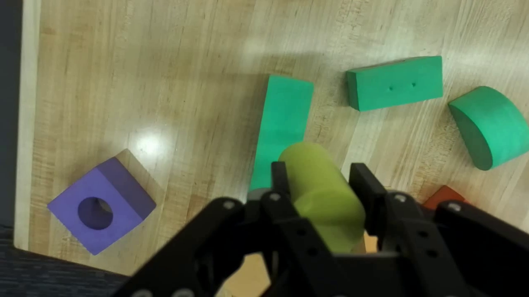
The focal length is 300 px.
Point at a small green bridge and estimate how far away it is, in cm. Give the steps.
Pixel: (397, 84)
Edge pixels: (391, 61), (399, 104)
Span in the image = √((399 − 391)² + (104 − 61)²) = 44 px
True span ≈ 4.0 cm
Distance from the camera = focal length × true span / span in the image = 300 × 4.0 / 44 = 27.3 cm
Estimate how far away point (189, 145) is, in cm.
33.9
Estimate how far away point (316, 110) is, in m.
0.32
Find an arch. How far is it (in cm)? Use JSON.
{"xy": [285, 116], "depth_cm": 24.6}
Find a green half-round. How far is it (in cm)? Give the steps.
Pixel: (489, 127)
Edge pixels: (474, 89), (508, 161)
Span in the image = √((508 − 474)² + (161 − 89)²) = 80 px
True span ≈ 7.5 cm
Distance from the camera = focal length × true span / span in the image = 300 × 7.5 / 80 = 28.1 cm
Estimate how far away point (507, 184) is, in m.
0.33
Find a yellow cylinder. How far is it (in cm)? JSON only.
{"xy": [325, 185], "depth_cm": 14.6}
